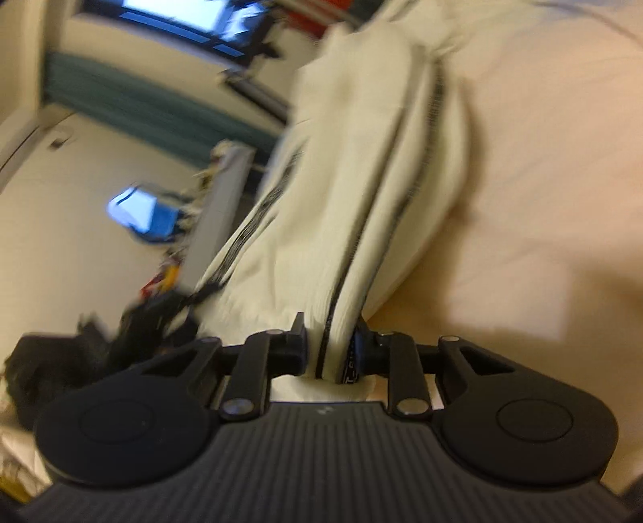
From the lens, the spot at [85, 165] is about 145 cm away.
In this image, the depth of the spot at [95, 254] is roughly 133 cm.
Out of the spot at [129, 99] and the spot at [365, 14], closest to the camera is the spot at [365, 14].
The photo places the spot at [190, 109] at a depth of 164 cm.
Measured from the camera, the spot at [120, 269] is 140 cm away.
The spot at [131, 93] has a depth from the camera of 146 cm.
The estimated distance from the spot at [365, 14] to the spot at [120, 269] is 190 cm.
